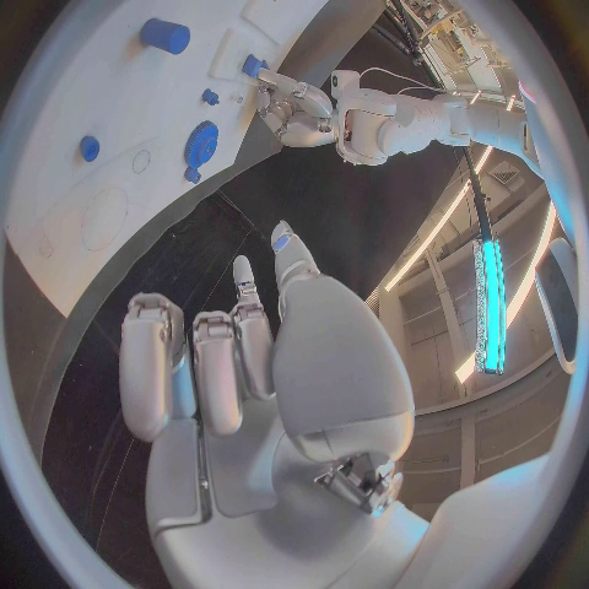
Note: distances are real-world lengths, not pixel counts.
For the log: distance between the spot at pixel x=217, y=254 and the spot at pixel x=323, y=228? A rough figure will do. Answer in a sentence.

The distance of the spot at pixel x=217, y=254 from the spot at pixel x=323, y=228 is about 64 centimeters.

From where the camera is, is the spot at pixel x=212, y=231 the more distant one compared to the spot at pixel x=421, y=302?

Nope.

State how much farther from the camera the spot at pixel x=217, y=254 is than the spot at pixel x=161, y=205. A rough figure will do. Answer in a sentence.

The spot at pixel x=217, y=254 is more remote from the camera than the spot at pixel x=161, y=205 by 57 centimeters.

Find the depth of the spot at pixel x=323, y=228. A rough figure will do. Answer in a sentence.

From the look of it, the spot at pixel x=323, y=228 is 101 centimeters from the camera.

